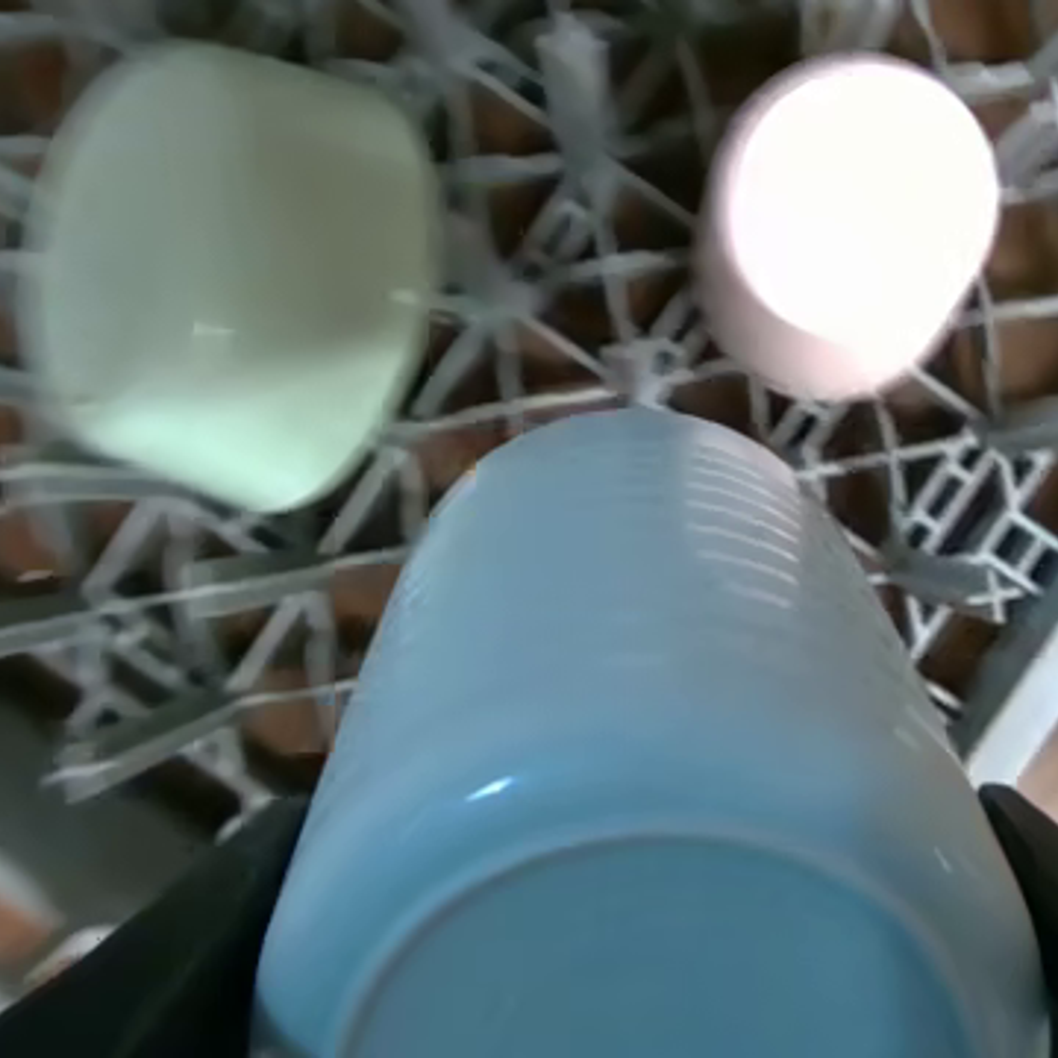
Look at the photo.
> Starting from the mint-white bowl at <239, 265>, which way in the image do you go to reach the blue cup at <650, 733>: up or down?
Down.
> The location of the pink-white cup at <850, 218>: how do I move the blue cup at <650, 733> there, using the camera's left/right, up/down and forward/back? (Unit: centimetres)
Right by 4.1 centimeters, then up by 7.8 centimeters, then forward by 12.8 centimeters.
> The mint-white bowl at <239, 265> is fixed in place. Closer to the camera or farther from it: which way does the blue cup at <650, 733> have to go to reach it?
Farther.
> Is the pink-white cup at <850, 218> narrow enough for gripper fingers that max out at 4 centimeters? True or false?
False.
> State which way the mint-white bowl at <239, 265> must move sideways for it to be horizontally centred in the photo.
Right.
